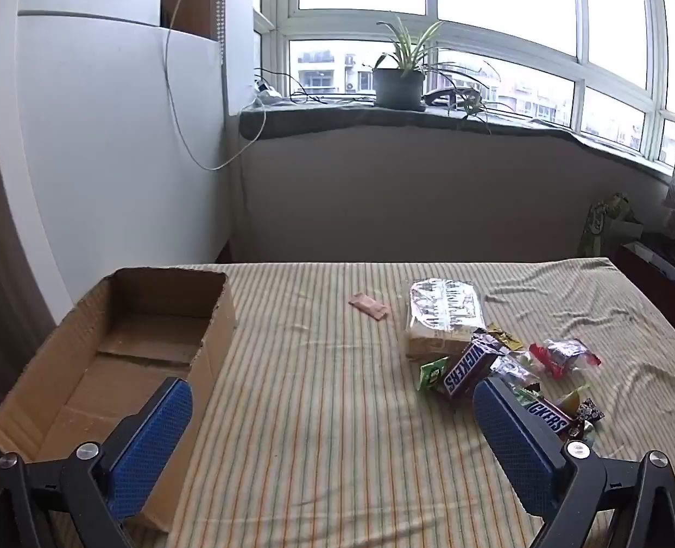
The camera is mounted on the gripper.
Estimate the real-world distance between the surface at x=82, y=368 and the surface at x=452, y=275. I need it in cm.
~48.1cm.
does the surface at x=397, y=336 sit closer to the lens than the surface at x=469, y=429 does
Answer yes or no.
No.
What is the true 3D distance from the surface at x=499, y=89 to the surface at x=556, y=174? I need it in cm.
~86.8cm.
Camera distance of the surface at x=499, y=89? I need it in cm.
~135.9cm.
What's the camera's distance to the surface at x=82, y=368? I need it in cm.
~27.0cm.
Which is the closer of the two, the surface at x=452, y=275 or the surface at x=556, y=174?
The surface at x=452, y=275.
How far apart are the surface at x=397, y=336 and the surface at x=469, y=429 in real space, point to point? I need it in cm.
~13.3cm.
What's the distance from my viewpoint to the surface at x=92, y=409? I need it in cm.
~23.6cm.
